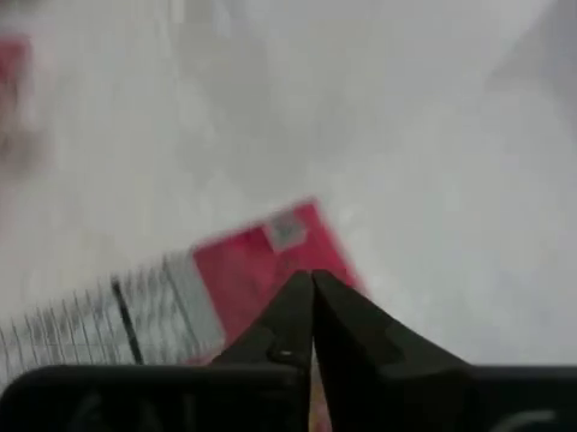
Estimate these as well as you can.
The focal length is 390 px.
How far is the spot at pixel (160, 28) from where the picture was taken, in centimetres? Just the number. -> 19.3
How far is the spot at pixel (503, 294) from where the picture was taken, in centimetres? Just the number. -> 14.1
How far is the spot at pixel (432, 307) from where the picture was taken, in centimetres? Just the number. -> 13.7
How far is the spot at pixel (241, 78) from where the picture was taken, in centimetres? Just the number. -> 18.0
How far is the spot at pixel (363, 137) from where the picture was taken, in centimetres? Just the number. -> 16.9
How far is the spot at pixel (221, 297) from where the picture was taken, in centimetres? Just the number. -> 13.3
